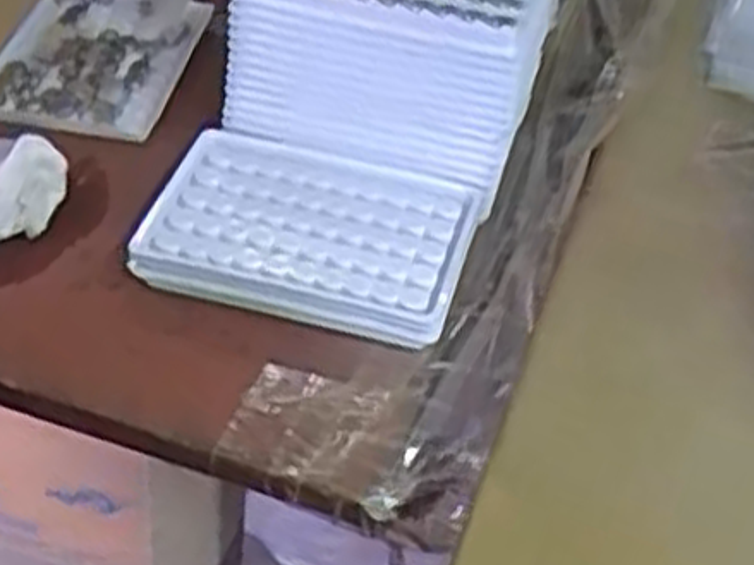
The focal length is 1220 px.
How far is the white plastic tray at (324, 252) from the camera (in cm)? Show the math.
Endpoints: (149, 207), (459, 279)
Physical span ≈ 13.5 cm
Apparent span = √((459 − 149)² + (279 − 207)²) = 318 px
Distance = focal length × physical span ÷ apparent span = 1220 × 13.5 ÷ 318 = 51.8 cm
